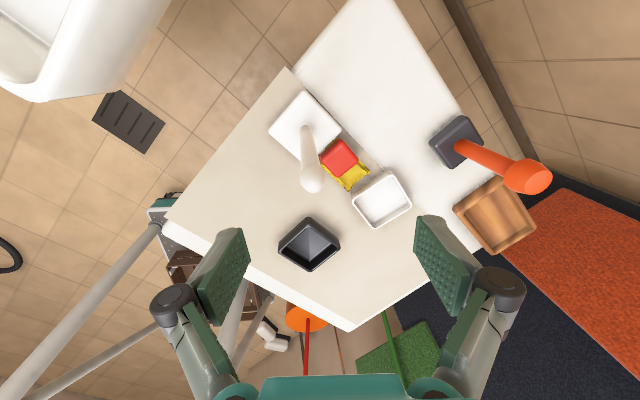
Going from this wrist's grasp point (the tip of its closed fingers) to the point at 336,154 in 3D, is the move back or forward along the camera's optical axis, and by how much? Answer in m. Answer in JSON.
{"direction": "forward", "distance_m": 0.275}

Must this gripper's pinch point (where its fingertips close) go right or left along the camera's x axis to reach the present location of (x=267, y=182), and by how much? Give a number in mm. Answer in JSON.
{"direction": "left", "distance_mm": 109}

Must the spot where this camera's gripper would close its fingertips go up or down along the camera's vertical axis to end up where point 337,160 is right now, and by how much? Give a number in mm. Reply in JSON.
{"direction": "up", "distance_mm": 93}

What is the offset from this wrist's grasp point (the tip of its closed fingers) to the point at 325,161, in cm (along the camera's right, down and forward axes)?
(0.5, -9.1, 27.9)

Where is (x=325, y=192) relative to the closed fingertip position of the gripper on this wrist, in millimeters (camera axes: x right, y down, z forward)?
(6, -38, 349)

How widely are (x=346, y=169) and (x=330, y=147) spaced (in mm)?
50

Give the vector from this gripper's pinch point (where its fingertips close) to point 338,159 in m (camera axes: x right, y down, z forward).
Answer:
(0.028, -0.095, 0.280)

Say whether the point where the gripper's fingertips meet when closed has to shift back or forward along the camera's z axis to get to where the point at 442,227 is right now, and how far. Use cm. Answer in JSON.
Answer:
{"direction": "back", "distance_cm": 2.1}

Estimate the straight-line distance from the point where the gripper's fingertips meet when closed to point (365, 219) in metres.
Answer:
0.372

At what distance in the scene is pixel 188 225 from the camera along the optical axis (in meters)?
0.493

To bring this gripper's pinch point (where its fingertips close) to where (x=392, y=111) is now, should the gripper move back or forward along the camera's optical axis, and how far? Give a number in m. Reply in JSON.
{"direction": "forward", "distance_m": 0.284}

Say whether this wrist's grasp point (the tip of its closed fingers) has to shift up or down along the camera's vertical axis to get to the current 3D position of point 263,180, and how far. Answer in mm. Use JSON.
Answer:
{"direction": "up", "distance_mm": 61}

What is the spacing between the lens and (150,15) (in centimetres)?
47.9

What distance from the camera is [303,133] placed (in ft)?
1.154

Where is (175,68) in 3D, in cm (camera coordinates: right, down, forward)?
(-67.6, -61.5, 108.5)

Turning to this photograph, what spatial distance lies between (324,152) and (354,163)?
58mm

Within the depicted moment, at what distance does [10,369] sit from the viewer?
6.906 ft

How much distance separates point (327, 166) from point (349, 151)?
4.7 cm

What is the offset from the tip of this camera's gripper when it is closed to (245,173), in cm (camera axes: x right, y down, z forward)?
(-14.9, -7.3, 31.2)

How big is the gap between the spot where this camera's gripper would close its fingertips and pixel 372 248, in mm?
467
